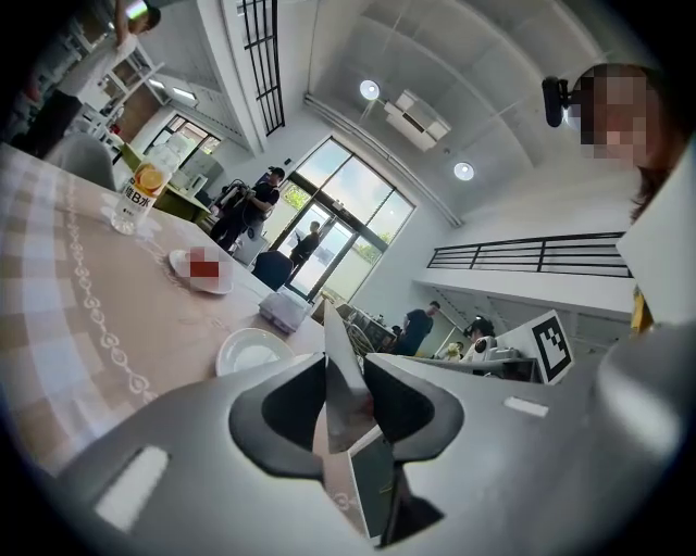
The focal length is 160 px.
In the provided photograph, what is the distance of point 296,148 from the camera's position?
11.972 ft

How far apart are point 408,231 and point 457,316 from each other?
325.8 centimetres

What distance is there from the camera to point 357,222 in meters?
4.433

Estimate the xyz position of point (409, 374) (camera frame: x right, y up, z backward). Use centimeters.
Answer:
(3.0, -4.8, -7.0)

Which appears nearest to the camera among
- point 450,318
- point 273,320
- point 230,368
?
point 230,368

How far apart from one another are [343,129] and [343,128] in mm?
58

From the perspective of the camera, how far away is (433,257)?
475.6 cm

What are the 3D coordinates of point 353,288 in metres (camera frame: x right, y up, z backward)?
(0.173, -0.370, -4.500)

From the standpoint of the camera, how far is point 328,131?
3820 mm

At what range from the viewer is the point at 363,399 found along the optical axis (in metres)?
0.079

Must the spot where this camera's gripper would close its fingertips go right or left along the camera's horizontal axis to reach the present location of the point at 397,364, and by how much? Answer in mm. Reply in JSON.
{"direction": "right", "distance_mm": 21}

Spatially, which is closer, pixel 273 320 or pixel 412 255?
pixel 273 320

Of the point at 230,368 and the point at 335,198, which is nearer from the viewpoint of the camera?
the point at 230,368

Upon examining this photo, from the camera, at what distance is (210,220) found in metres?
2.588

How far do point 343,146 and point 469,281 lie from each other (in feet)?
16.286

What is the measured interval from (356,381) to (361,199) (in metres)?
4.895

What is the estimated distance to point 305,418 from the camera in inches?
2.96

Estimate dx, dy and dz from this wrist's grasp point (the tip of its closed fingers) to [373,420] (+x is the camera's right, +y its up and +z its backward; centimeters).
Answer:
(0.8, -3.6, 3.0)

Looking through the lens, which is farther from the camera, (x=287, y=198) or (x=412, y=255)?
(x=412, y=255)

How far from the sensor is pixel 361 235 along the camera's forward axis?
4475 millimetres

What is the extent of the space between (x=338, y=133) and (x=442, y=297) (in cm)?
587.6

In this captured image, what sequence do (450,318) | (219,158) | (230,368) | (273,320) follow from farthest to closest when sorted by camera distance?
(450,318)
(219,158)
(273,320)
(230,368)

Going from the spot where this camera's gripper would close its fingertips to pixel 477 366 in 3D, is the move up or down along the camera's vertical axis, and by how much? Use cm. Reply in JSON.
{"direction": "down", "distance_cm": 2.1}

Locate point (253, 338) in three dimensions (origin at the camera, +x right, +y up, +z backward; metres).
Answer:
(-0.152, -0.103, -0.236)

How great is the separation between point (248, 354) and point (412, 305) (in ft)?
16.339

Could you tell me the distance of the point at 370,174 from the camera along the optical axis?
4409 millimetres

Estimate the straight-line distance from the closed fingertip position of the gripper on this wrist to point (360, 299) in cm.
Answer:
428.3
